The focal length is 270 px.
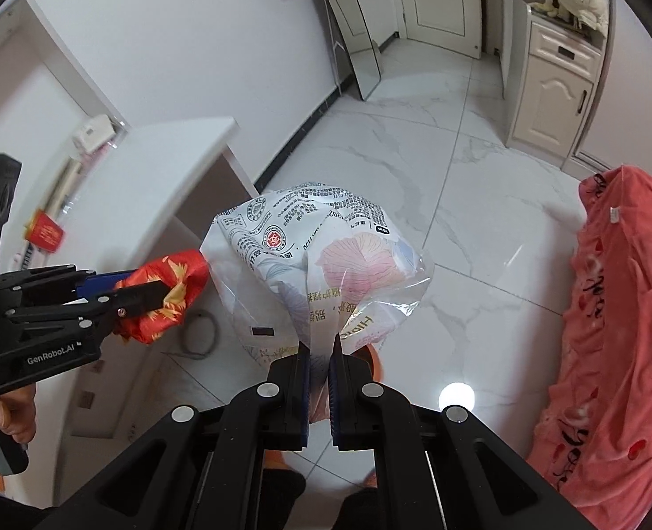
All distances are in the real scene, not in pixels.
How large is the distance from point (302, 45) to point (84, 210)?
131.4 cm

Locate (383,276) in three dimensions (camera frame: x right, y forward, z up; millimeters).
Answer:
(26, 122, -5)

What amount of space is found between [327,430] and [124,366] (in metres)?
0.827

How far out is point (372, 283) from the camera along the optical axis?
0.121m

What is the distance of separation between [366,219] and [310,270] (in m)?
0.038

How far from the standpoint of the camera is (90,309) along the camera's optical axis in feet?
0.319

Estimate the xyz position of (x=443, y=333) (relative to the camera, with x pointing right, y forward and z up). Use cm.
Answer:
(38.1, 80.3, -21.9)

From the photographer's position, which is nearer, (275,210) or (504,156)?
(275,210)

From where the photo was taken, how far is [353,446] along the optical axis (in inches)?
2.63

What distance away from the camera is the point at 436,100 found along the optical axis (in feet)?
4.427

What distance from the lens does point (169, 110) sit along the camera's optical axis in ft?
2.301

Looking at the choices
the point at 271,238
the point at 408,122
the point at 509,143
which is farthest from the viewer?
the point at 408,122

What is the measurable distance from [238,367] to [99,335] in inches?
35.51

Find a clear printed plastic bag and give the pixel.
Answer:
[315, 260]

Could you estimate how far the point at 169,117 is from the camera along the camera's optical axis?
28.14 inches

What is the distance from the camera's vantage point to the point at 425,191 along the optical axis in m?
1.062

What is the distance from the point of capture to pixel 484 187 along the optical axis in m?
1.007

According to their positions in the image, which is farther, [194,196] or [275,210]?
[194,196]
